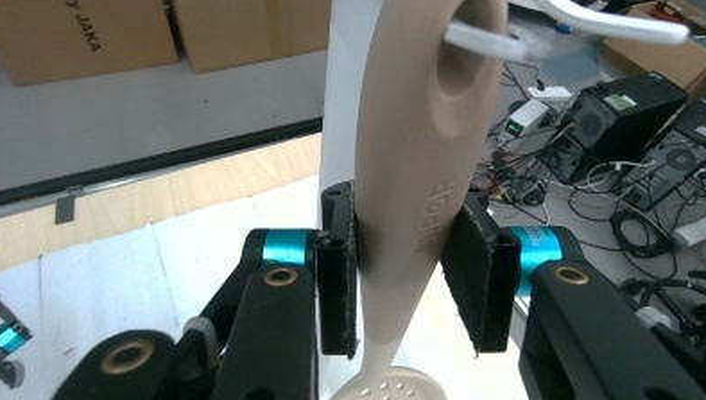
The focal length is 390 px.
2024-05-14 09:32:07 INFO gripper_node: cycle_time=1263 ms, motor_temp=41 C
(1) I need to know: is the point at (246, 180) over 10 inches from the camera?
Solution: yes
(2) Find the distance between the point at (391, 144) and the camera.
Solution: Roughly 2.9 inches from the viewpoint.
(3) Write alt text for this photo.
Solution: A black robot gripper with teal bands holds a beige kitchen utensil by its handle above a pale work surface.
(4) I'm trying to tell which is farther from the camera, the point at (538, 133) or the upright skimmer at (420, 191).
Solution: The point at (538, 133) is the farther one.
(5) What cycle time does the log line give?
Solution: The log line gives a cycle time of 1263 ms.
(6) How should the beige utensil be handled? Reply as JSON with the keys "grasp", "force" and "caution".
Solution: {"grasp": "hold the handle from both sides", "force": "firm but gentle", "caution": "keep it clear of the white hook through the hole in its handle until it is lifted off"}
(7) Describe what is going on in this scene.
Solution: A black gripper with teal bands has its two jaws around the handle of a beige utensil with a perforated head, and a white hook passes through the hole at the top of the handle. Below is a light work surface with a wooden edge. Cardboard boxes sit on the floor behind, and black electronic equipment with tangled cables is on the right.
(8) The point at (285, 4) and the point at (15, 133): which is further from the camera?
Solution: It's the point at (285, 4).
